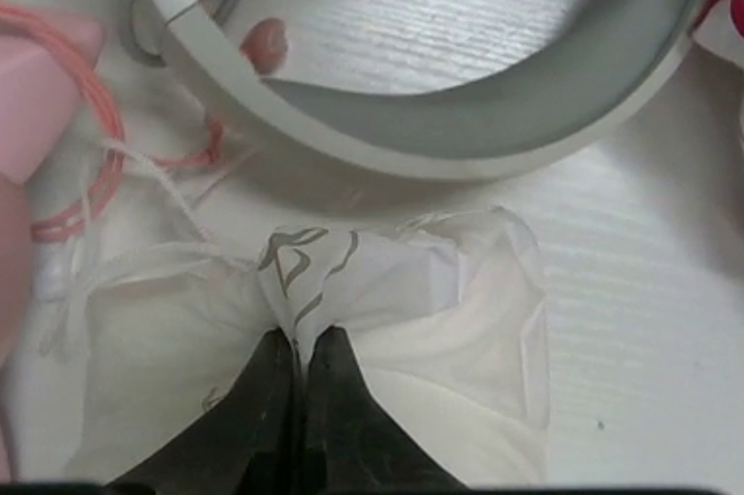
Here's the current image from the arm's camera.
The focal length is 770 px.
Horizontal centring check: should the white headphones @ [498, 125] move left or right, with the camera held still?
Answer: left
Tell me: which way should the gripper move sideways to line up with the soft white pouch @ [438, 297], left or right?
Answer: right
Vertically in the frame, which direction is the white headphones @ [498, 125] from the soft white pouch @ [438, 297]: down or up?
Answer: up
